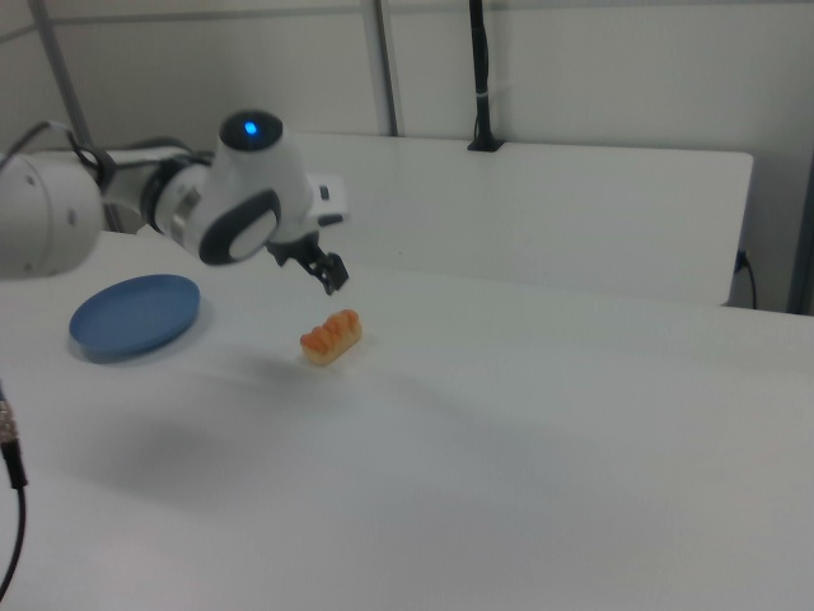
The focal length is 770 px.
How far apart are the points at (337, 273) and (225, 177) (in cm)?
26.6
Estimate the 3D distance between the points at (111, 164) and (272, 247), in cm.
25.6
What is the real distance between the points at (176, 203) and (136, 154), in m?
0.073
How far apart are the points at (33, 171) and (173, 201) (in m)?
0.224
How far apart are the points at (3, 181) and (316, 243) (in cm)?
47.9
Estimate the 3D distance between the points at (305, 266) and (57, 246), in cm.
45.5
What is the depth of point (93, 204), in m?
0.677
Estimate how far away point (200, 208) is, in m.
0.845
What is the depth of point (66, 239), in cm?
65.3
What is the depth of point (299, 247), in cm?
102.0
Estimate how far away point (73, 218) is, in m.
0.654
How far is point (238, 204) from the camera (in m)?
0.852
